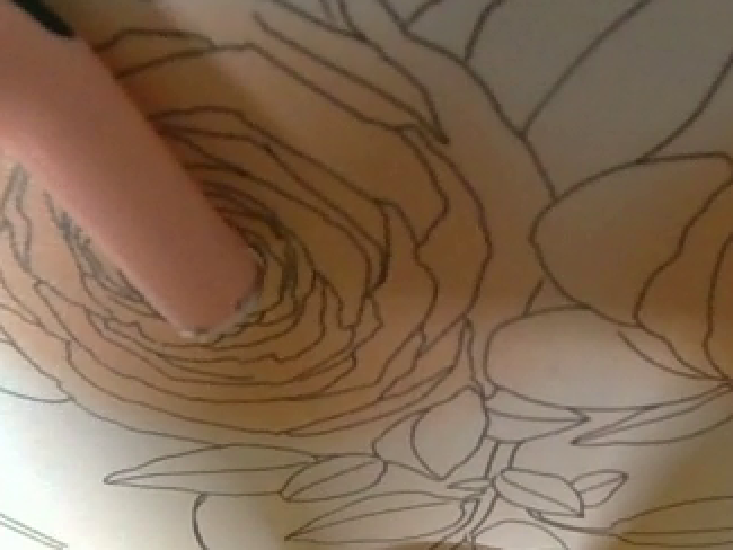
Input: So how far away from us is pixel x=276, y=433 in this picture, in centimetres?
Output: Maybe 7 centimetres.
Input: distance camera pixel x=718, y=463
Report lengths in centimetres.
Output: About 7 centimetres from the camera.
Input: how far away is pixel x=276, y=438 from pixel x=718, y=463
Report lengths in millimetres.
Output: Just about 36 millimetres.
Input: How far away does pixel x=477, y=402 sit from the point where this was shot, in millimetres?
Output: Roughly 66 millimetres.
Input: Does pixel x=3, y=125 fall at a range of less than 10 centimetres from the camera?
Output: yes
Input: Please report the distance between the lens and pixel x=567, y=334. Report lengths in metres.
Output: Roughly 0.06 metres from the viewpoint.
